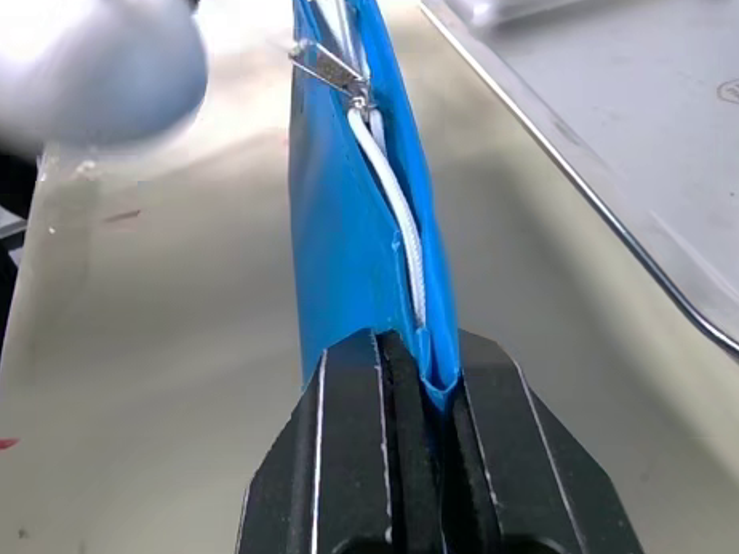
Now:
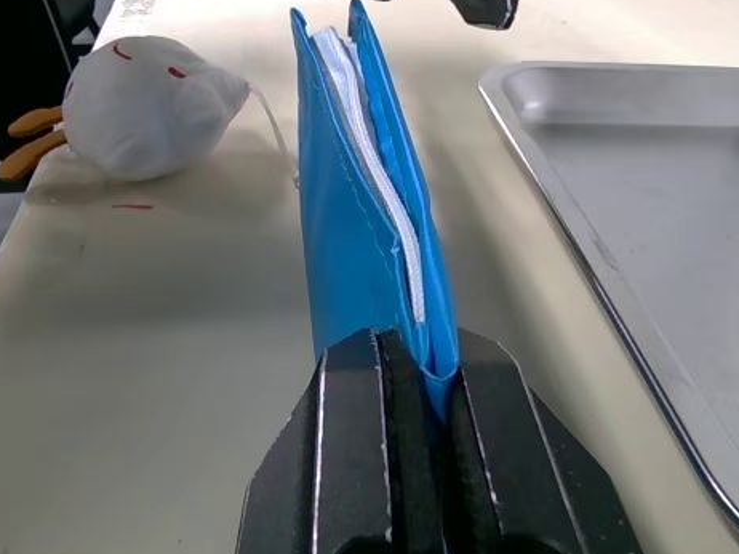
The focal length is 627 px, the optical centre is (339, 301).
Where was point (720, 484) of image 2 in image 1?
[710, 320]
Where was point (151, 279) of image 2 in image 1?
[156, 275]
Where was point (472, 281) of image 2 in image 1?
[452, 194]
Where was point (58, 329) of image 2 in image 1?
[84, 341]
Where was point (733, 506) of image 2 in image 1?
[721, 333]
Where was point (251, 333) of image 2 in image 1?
[256, 299]
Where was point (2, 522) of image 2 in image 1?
[75, 516]
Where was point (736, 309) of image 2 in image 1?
[719, 151]
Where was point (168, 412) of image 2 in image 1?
[196, 387]
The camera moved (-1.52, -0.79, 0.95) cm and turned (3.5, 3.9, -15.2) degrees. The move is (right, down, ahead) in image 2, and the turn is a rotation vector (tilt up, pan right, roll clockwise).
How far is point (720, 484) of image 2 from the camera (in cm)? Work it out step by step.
Same point in image 1: (710, 320)
Lens distortion: too large to triangulate
Depth: about 13.9 cm
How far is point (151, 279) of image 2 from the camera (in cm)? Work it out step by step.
Same point in image 1: (156, 275)
Lens distortion: small
With the camera's turn undone = (156, 275) rotated by (-3.5, -3.9, 15.2) degrees = (118, 259)
Shift in x = 118 - 151 = -33 px
Pixels from centre = 118 - 339 = -221 px
Depth = (focal length * move right - pixels from centre * move ahead) / shift = (627 * (-1.52) - (-221) * 0.95) / (-33) = (-953.04 - (-209.95)) / (-33) = -743.09 / (-33) = 22.5 cm
